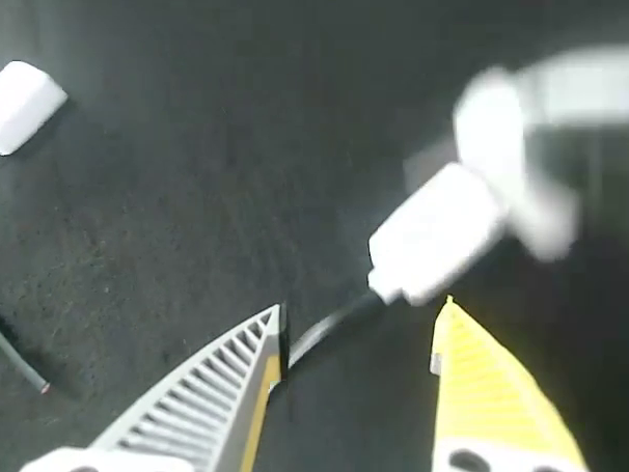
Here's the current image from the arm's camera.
I need the actual distance from the spot at pixel (625, 312) to the spot at pixel (466, 48), not the on-screen one. Use inches. Return JSON.
=> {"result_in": 5.4}
Would you say the spot at pixel (625, 312) is behind the spot at pixel (447, 98), depth-wise, from the camera's view? Return JSON.
=> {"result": false}
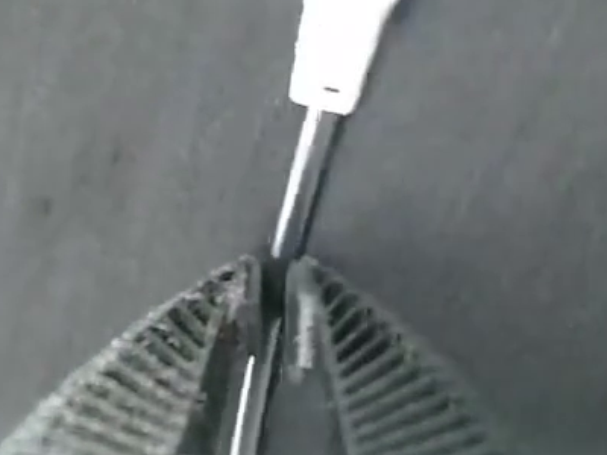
I need the actual distance from the spot at pixel (415, 132) to the spot at pixel (387, 384), not the on-screen one. Use inches. Return JSON.
=> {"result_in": 1.7}
Would you say the spot at pixel (410, 393) is behind the spot at pixel (67, 238), depth-wise, from the camera's view? Return JSON.
=> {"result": false}
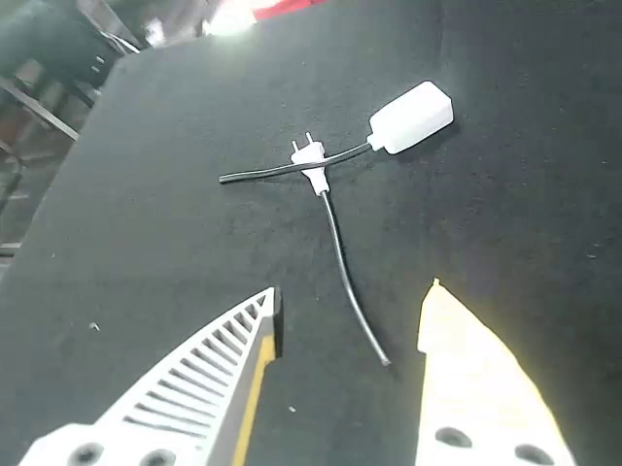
I need the actual distance from the spot at pixel (594, 441) to the spot at pixel (180, 157), not the on-screen one. Use inches. Return JSON.
=> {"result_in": 12.6}
